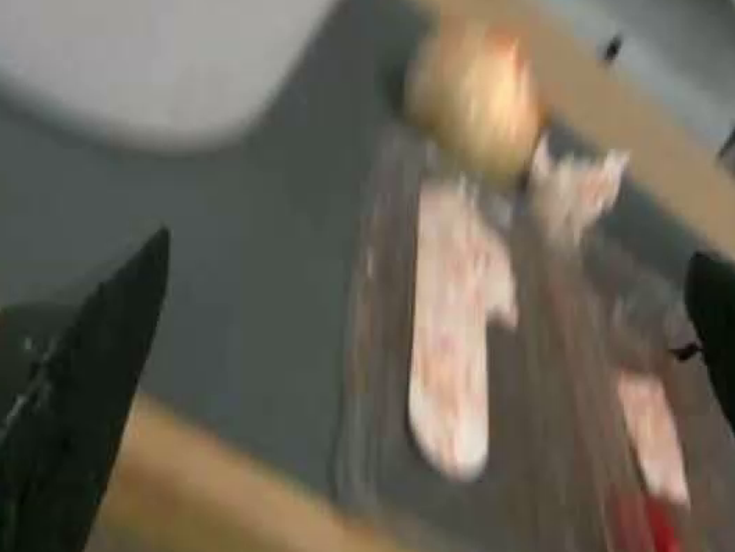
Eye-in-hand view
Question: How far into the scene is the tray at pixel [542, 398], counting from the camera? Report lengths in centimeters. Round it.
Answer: It's roughly 31 centimeters from the lens.

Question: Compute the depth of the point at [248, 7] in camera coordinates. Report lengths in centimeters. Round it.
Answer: 23 centimeters.

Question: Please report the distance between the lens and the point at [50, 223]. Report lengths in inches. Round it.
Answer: It's about 8 inches away.

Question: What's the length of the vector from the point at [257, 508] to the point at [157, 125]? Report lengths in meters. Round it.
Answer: Around 0.11 meters.

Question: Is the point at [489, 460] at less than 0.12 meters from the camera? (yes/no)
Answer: no

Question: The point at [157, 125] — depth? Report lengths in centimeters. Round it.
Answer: 25 centimeters or so.

